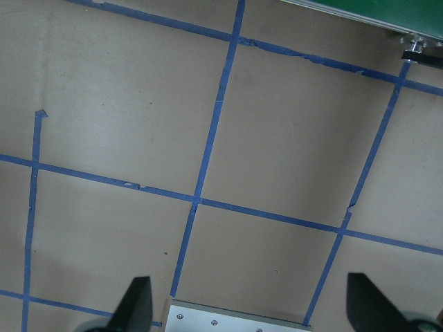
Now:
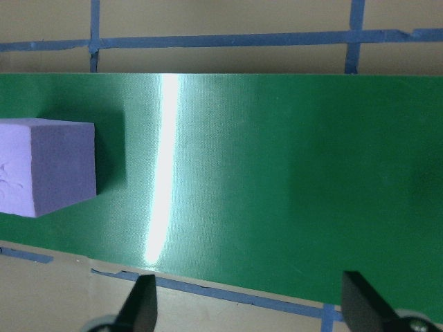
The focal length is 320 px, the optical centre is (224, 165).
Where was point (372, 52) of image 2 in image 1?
out of view
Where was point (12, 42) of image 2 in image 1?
out of view
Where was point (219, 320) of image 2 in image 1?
[156, 43]
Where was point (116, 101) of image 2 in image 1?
out of view
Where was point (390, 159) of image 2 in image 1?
out of view
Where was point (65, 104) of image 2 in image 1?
out of view
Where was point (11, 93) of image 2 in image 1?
out of view
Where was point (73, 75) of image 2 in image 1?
out of view
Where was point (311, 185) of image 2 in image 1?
out of view
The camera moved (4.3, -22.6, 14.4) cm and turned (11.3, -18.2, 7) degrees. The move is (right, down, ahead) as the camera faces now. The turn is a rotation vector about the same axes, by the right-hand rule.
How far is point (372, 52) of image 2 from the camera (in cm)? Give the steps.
In image 1: out of view, so can't triangulate
Depth ≈ 25.3 cm
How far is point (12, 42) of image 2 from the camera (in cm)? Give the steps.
In image 1: out of view, so can't triangulate
Depth ≈ 34.7 cm
